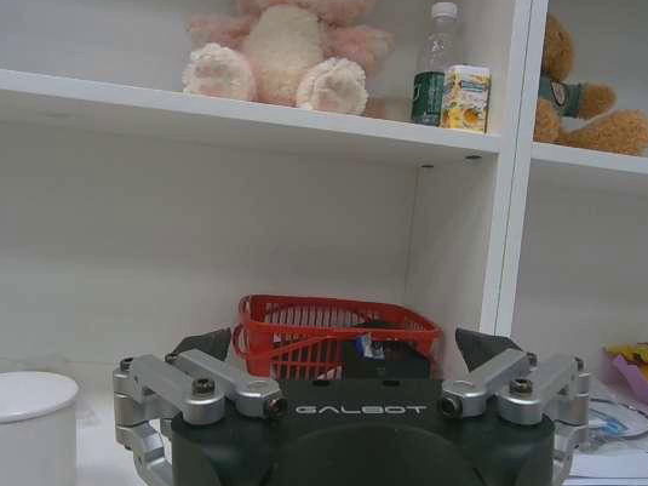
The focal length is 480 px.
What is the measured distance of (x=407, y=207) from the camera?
2.415 ft

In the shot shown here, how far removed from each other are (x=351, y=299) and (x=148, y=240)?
0.311m

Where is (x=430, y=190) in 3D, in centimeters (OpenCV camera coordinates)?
(15.3, -7.5, 67.9)

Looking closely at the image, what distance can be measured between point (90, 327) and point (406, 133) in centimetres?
51.2

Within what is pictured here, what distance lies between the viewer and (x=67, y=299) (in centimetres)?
66.2

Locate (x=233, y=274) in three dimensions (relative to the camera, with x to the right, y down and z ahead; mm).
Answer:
(-134, 46, 698)

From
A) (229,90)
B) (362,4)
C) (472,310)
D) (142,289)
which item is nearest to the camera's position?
(229,90)

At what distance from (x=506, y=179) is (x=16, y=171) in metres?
0.632

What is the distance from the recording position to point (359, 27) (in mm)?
581

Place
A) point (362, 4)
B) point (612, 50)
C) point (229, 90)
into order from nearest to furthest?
1. point (229, 90)
2. point (362, 4)
3. point (612, 50)

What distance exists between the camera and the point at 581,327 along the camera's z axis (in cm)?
80.9

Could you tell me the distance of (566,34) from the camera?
2.123 feet

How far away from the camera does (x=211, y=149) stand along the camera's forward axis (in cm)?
67.9

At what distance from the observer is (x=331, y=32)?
23.33 inches

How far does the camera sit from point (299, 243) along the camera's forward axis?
71.1cm

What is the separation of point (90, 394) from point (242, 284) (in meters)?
0.241

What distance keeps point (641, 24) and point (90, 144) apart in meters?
0.903

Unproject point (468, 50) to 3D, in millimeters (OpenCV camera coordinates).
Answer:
(183, -245, 592)

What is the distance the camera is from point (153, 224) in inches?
26.51

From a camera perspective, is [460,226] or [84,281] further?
[84,281]

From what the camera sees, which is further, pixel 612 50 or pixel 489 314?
pixel 612 50

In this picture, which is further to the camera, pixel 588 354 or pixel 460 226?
pixel 588 354

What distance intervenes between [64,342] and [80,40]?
1.382ft
